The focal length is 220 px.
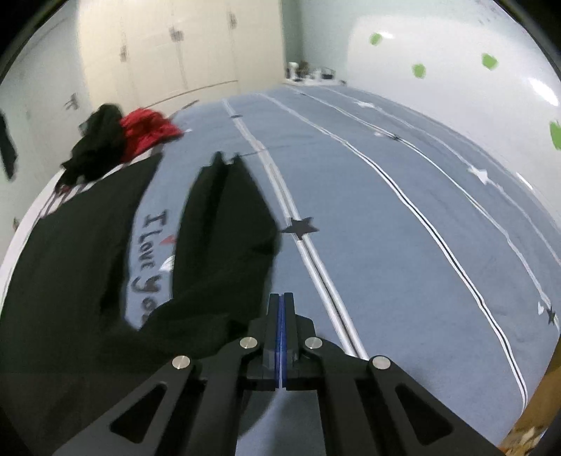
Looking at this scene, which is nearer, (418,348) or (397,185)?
(418,348)

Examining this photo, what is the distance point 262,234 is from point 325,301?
0.107 meters

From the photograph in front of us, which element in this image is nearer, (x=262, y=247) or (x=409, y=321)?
(x=409, y=321)

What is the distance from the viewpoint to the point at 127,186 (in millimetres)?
380

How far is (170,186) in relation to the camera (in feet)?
1.162

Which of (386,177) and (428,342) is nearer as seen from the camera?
(428,342)

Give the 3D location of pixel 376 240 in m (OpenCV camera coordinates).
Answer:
(0.118, 0.000, 0.246)

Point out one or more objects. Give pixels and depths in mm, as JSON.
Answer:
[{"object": "long sleeve", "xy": [224, 228], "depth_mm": 265}, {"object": "blue-grey cover", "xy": [385, 210], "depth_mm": 281}]

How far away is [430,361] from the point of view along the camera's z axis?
0.145m

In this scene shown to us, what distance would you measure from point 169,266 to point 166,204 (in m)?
0.134

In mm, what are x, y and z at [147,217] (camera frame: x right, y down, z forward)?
(-214, -37, 298)

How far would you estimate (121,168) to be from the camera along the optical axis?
46.2 cm

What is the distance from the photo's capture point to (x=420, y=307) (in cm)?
18.3

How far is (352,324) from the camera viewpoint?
0.597 ft

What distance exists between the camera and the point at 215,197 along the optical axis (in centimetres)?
30.2

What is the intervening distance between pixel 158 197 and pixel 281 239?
0.796 feet

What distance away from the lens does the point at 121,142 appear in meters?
0.446

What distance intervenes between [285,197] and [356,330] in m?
0.207
